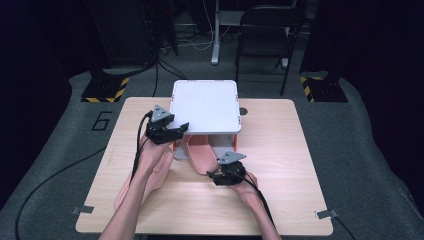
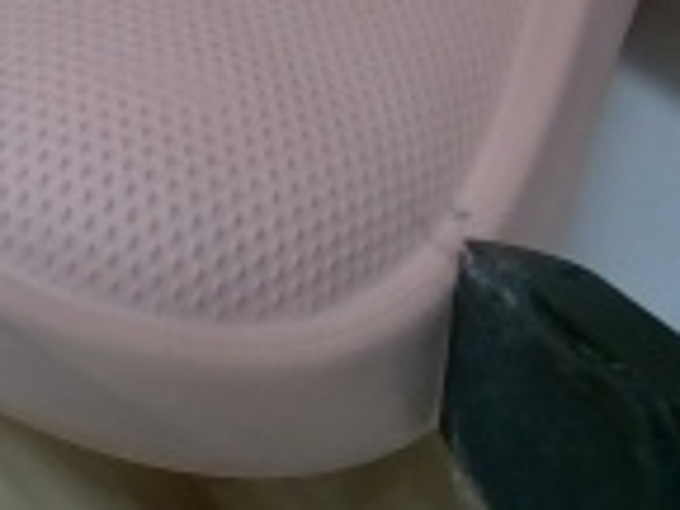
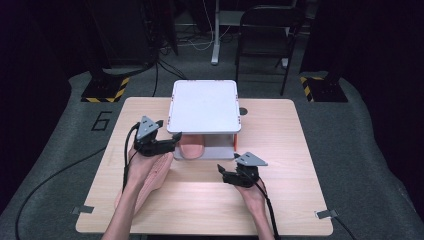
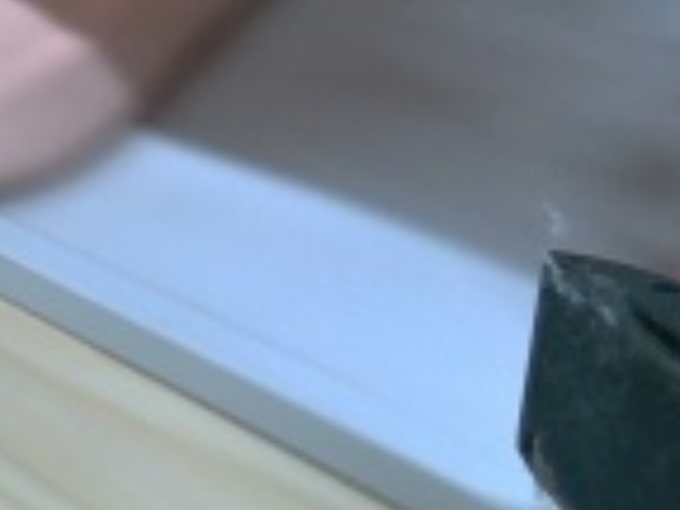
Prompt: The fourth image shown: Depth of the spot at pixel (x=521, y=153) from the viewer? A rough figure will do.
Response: around 238 mm

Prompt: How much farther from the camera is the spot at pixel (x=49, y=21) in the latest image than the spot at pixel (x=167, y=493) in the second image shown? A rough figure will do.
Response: 78 mm

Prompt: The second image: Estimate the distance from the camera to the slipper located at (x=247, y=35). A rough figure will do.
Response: around 121 mm

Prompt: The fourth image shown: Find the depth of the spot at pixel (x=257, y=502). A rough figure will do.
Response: around 175 mm

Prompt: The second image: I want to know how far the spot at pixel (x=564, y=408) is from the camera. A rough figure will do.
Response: around 84 mm

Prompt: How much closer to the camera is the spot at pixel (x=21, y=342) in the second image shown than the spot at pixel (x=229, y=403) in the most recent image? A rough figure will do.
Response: 95 mm

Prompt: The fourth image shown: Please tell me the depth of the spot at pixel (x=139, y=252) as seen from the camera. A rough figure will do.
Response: around 201 mm

